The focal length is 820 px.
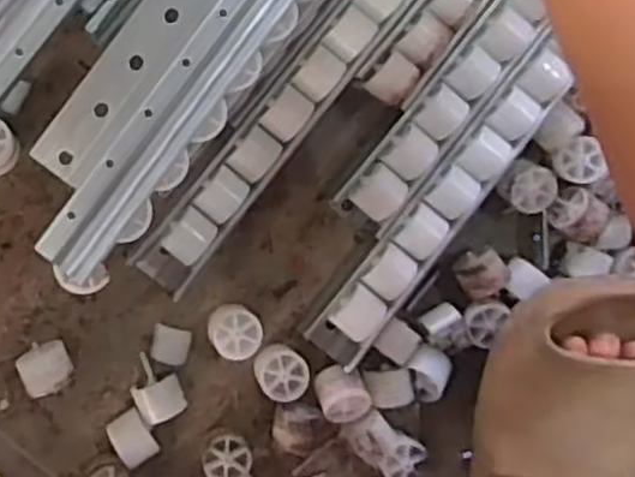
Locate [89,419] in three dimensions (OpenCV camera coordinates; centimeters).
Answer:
(-16.4, 12.8, 58.8)

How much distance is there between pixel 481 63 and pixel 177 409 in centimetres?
32.4

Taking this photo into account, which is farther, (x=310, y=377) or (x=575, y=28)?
(x=310, y=377)

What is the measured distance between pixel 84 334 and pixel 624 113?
37.5 centimetres

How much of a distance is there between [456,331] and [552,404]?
76 mm

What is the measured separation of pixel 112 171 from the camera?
450 mm

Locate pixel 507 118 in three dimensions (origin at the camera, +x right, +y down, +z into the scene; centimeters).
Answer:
(13.0, -8.7, 60.4)

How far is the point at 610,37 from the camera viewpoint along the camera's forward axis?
383 millimetres

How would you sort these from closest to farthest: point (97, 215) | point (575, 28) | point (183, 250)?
point (575, 28), point (97, 215), point (183, 250)

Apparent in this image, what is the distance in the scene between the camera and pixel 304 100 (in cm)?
56.4

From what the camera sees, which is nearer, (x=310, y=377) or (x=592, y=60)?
(x=592, y=60)

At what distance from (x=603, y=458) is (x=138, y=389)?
305 millimetres

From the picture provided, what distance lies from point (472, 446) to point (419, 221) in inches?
7.02

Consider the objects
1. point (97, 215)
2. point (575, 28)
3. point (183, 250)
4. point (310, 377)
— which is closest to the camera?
point (575, 28)

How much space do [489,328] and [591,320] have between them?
0.070m

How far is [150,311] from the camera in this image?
0.589 m

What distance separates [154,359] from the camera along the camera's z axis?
0.595 meters

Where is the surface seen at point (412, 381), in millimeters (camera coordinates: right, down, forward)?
(63, 99, 635)

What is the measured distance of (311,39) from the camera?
562 mm

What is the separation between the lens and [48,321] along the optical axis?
0.571 meters

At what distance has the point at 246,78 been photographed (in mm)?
466

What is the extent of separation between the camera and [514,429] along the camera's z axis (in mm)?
611
